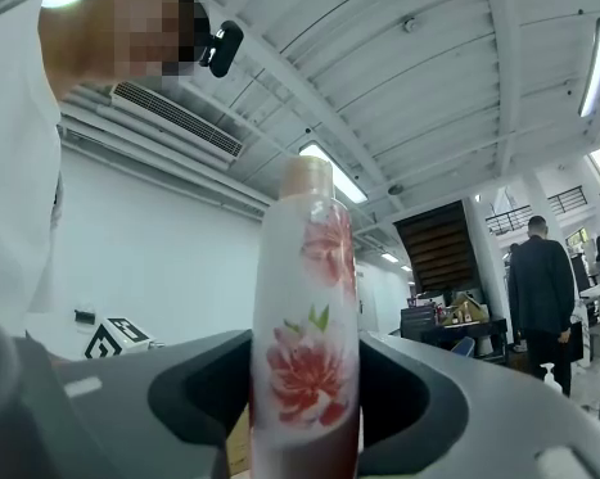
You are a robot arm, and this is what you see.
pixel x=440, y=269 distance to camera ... 3.75m
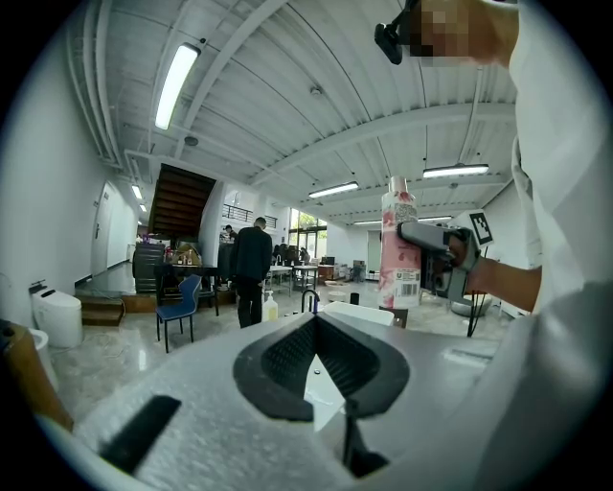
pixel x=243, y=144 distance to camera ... 2.02m
